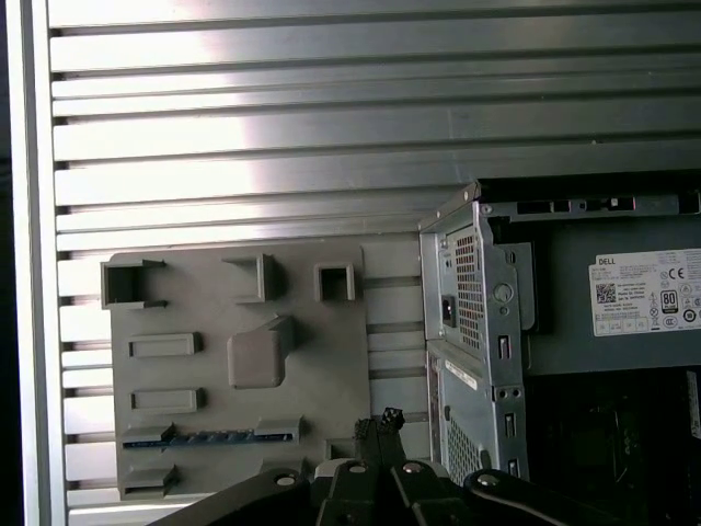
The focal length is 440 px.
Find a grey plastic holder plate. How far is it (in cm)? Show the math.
Location: (324, 388)
Endpoints: (114, 376), (367, 360)
Span in pixels = sqrt((367 - 114)^2 + (376 - 360)^2) = 254 px
Physical span ≈ 21.7 cm
Depth = focal length * physical span / span in pixels = 440 * 21.7 / 254 = 37.6 cm
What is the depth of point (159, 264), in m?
0.37
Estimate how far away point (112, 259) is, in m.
0.37
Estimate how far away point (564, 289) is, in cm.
22.7
